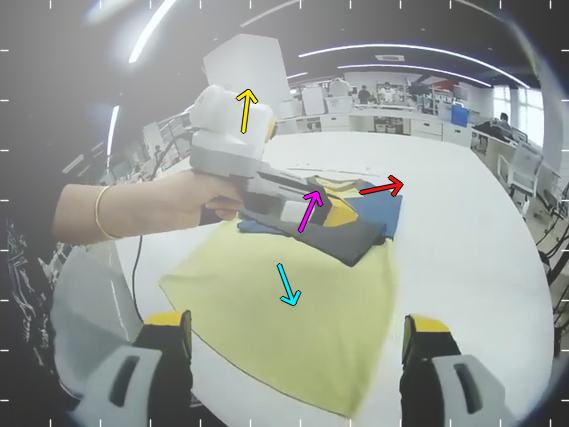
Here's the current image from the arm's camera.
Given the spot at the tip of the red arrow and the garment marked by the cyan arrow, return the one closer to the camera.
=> It's the garment marked by the cyan arrow.
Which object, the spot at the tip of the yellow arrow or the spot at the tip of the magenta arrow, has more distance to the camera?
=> Looks like the spot at the tip of the yellow arrow.
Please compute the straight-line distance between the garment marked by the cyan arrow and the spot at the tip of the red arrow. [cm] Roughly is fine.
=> Roughly 37 cm in a straight line.
